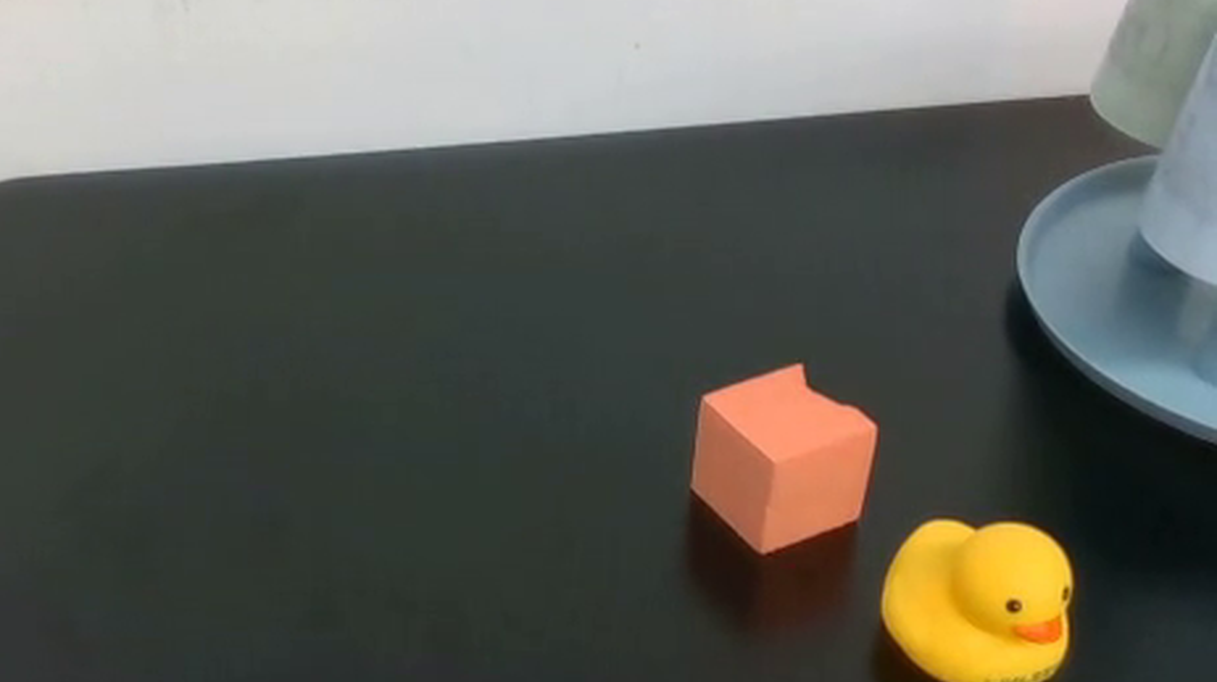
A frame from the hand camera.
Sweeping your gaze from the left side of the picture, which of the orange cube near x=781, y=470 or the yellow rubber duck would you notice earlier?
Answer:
the orange cube
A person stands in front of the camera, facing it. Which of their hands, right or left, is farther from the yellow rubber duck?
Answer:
right
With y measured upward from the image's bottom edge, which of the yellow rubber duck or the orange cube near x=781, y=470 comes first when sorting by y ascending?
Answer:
the yellow rubber duck
